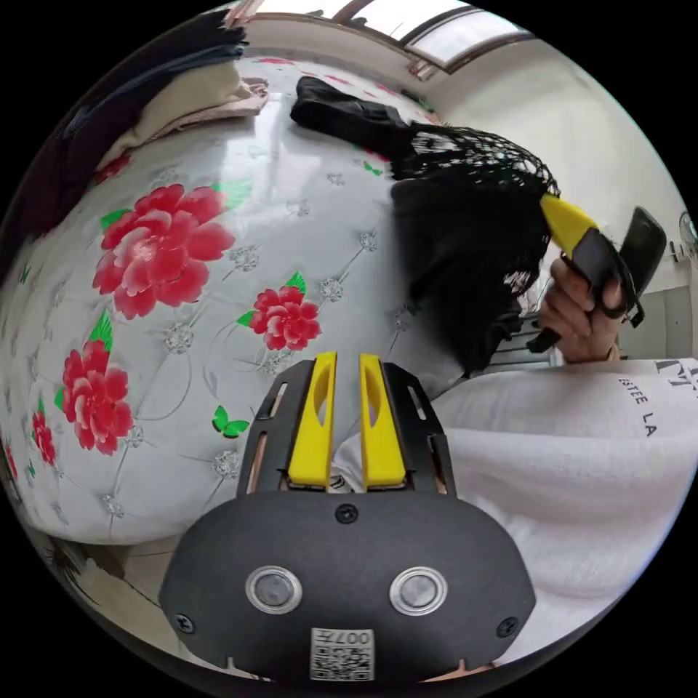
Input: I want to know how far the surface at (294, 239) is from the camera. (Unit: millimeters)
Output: Around 286 millimeters
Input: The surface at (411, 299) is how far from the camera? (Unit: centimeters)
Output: Around 37.4 centimeters
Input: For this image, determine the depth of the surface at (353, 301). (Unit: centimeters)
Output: Around 32.1 centimeters
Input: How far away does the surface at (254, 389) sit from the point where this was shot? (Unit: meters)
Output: Around 0.248 meters
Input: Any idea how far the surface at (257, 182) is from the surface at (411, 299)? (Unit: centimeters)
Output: Around 36.3 centimeters
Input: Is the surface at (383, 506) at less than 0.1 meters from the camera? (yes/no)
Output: Yes
